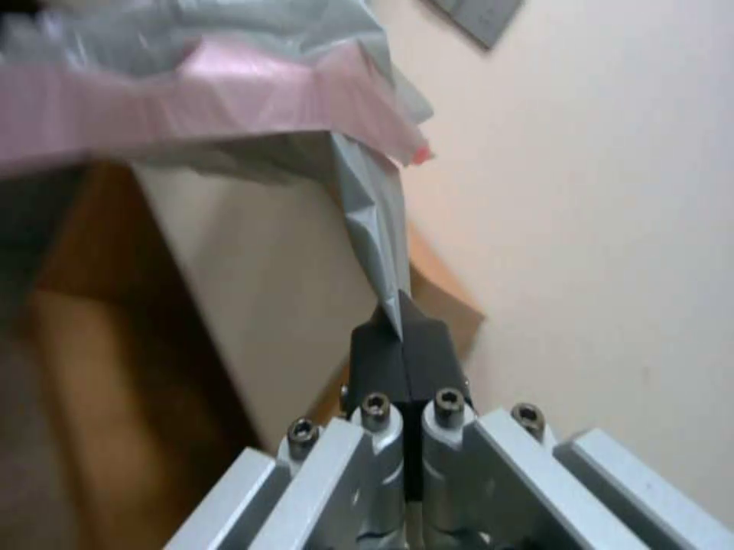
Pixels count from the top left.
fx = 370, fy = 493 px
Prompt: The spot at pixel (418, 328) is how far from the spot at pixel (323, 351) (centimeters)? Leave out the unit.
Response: 16.8

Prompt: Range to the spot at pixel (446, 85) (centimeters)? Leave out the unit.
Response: 62.5

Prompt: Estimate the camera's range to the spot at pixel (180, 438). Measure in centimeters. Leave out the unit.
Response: 51.5

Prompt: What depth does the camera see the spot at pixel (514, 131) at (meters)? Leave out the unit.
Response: 0.570

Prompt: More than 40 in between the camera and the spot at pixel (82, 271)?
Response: no

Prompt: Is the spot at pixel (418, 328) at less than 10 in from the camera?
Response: yes

